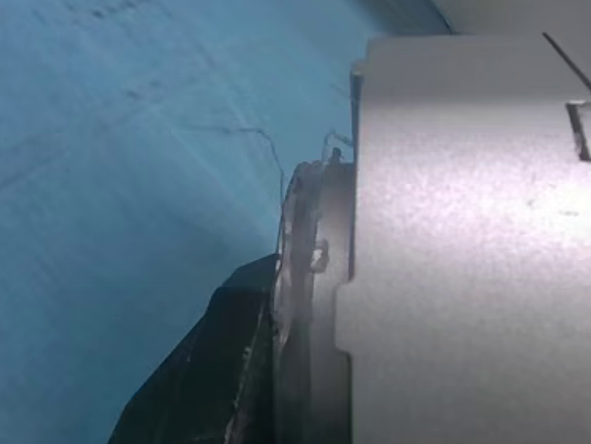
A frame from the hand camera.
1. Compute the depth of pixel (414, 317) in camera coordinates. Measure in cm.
Close to 6.0 centimetres.
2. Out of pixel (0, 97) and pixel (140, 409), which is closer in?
Pixel (140, 409), by the look of it.
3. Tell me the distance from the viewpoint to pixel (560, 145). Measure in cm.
Somewhere near 6.7 centimetres.
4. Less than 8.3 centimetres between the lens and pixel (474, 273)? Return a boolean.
True
